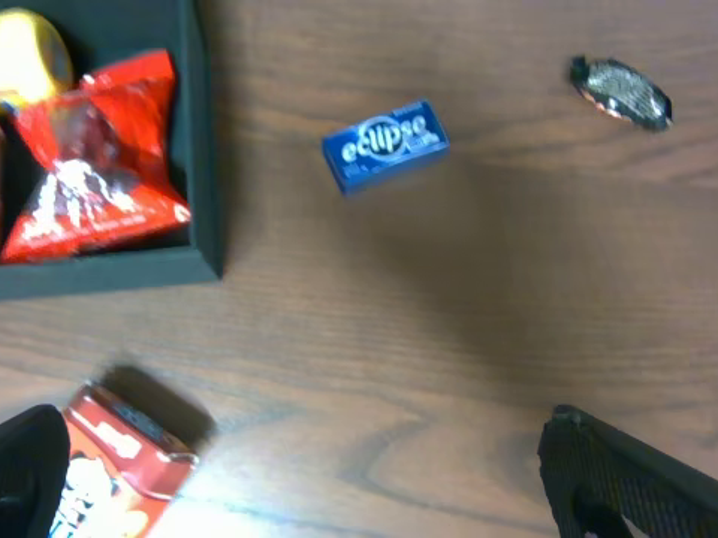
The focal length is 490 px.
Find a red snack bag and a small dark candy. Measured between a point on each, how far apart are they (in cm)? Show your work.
Red snack bag: at (105, 201), depth ≈ 26.2 cm
Small dark candy: at (624, 94), depth ≈ 33.7 cm
Offset across the image ≈ 34.3 cm
Depth offset = 33.7 − 26.2 = 7.5 cm
Straight-line distance = √(offset across the image² + depth offset²) = √(34.3² + 7.5²) = 35.1 cm
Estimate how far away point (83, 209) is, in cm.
26.1
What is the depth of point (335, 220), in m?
0.330
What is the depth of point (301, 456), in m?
0.294
